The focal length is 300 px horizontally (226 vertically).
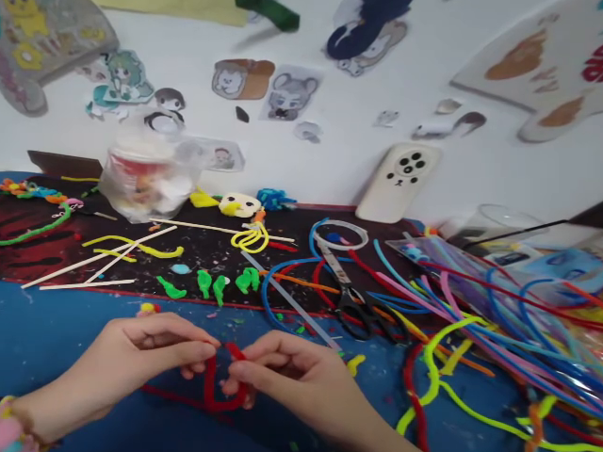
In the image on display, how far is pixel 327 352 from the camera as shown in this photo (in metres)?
0.225

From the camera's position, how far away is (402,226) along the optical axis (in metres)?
0.640

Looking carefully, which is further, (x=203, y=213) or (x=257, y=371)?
(x=203, y=213)

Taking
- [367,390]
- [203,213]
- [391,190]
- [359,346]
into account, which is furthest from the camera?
[391,190]

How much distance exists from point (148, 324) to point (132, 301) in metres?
0.128

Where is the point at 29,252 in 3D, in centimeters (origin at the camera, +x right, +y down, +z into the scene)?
(-32.7, 3.8, 27.9)

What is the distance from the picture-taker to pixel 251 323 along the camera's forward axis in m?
0.328

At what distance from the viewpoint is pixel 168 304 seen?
0.305m

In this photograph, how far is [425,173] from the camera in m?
0.620

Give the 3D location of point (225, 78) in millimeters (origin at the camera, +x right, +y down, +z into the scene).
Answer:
(-110, -276, 446)

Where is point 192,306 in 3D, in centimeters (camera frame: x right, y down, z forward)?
(-11.9, 12.3, 31.4)

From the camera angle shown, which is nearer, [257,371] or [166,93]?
[257,371]

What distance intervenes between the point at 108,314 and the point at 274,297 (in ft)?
0.657

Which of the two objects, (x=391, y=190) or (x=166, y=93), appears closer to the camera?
(x=166, y=93)

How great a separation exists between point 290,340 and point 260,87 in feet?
1.481

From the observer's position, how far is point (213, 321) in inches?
12.21

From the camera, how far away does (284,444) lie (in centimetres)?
23.1

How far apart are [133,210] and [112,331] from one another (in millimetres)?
277

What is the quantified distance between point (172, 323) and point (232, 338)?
0.129 meters

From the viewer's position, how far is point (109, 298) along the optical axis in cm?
27.6

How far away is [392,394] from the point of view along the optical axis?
1.072ft

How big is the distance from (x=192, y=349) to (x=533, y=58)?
0.611 metres

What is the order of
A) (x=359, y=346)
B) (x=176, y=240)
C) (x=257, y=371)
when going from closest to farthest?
(x=257, y=371) → (x=359, y=346) → (x=176, y=240)
